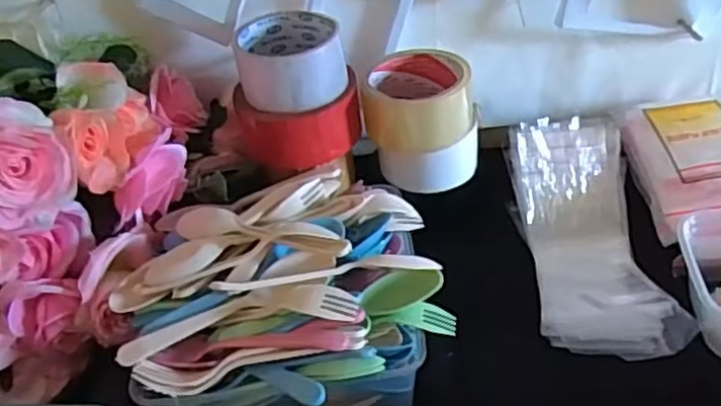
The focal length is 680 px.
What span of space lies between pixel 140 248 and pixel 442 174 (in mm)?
260

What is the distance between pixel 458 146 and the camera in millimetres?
603

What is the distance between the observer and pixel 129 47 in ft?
1.886

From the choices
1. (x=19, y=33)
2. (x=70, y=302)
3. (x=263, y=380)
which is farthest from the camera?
(x=19, y=33)

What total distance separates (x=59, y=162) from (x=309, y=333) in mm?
206

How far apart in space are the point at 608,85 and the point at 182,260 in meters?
0.437

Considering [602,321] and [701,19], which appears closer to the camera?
[602,321]

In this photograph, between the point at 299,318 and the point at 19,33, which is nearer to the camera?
the point at 299,318

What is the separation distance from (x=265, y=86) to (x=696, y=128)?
0.380 meters

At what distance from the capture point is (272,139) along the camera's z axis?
1.841 ft

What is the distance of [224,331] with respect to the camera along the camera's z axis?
0.482 metres

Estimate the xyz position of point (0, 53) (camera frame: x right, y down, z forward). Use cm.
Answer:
(-29.3, -12.2, 56.0)

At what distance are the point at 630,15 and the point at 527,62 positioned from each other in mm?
100

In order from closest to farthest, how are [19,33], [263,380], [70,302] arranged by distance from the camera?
[263,380] → [70,302] → [19,33]

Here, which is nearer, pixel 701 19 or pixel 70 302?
pixel 70 302

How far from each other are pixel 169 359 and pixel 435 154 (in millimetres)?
273

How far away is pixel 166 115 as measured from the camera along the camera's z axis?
0.586 m

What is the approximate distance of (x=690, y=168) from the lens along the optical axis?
1.877 ft

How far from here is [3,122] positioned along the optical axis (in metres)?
0.443

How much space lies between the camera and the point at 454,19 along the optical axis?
632 mm

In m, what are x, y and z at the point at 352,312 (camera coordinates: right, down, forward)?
(-0.005, 0.071, 0.447)

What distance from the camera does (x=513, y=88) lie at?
0.664 m

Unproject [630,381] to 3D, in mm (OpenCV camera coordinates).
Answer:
(208, 137, 524)
